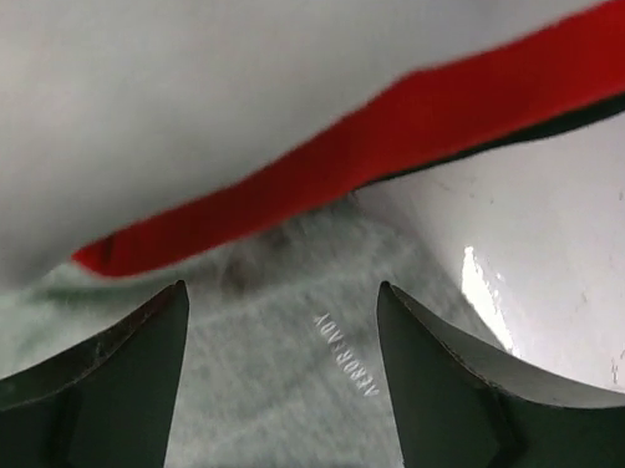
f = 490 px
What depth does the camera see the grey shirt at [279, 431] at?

19.2 centimetres

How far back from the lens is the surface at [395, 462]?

18.6 centimetres

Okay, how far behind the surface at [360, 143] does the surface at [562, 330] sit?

8.3 centimetres

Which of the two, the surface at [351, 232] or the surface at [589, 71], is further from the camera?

the surface at [351, 232]

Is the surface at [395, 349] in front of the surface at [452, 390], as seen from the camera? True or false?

false

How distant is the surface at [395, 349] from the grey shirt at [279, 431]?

8.6 centimetres

